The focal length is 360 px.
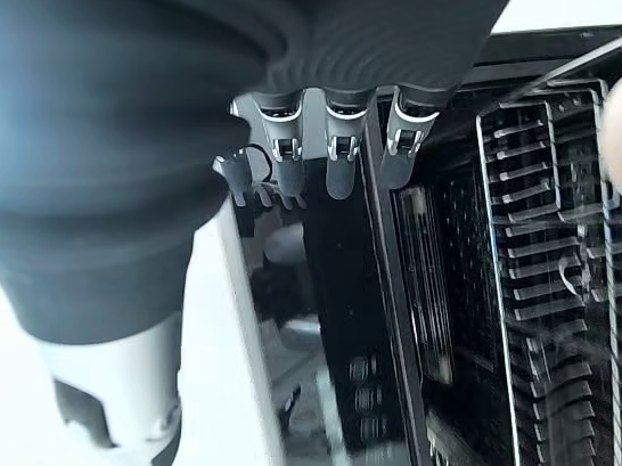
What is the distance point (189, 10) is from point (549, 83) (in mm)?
300

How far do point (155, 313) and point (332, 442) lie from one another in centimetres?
24.2

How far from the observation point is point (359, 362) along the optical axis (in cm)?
25.5

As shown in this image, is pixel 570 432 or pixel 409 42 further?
pixel 570 432

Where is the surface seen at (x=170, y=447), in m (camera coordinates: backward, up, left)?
(-0.077, -0.046, 0.030)

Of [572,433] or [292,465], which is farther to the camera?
[572,433]

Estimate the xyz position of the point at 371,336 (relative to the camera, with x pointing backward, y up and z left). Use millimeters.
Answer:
(-256, -75, -44)

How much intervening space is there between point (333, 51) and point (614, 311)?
1.202 ft

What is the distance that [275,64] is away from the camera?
2.71 inches

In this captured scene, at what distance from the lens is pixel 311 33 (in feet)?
0.210

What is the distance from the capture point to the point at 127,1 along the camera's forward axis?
3.8cm

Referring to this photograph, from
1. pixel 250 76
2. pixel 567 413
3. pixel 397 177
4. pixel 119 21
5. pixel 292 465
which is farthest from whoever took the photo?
pixel 567 413

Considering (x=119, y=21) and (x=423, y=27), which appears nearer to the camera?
(x=119, y=21)

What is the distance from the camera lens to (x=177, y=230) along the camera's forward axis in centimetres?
5.8

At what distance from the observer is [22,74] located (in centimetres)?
3.9

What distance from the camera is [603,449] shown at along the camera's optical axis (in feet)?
1.061

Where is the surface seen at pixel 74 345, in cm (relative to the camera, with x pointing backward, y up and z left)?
(-5.8, -1.9, 3.9)

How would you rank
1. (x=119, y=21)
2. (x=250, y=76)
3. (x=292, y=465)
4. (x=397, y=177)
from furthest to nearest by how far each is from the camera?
(x=292, y=465), (x=397, y=177), (x=250, y=76), (x=119, y=21)

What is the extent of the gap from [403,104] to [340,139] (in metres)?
0.043

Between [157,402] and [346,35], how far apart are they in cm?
7.9

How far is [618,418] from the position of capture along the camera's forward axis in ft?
1.055

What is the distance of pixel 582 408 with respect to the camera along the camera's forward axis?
0.317m
